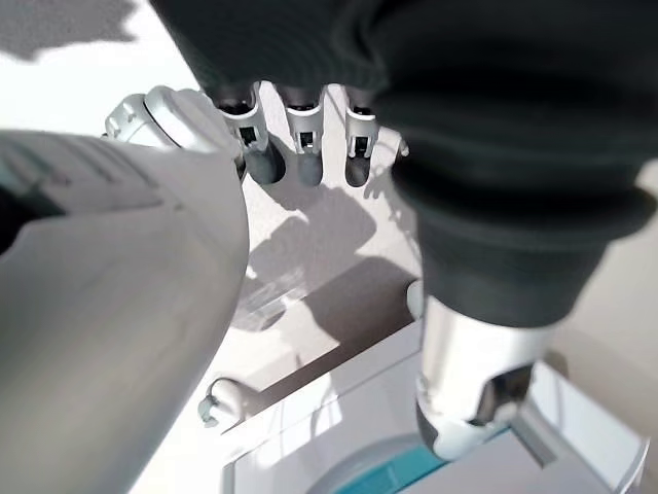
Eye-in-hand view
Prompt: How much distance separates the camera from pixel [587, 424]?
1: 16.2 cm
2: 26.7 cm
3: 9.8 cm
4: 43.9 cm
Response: 4

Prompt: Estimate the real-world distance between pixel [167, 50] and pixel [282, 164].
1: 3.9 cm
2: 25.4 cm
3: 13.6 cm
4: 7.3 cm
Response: 2

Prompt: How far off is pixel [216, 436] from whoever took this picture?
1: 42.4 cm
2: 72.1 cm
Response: 2

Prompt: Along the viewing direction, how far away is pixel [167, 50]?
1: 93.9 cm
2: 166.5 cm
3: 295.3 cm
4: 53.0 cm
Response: 4

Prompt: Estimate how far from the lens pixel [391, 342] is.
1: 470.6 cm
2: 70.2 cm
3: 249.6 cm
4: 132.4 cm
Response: 2

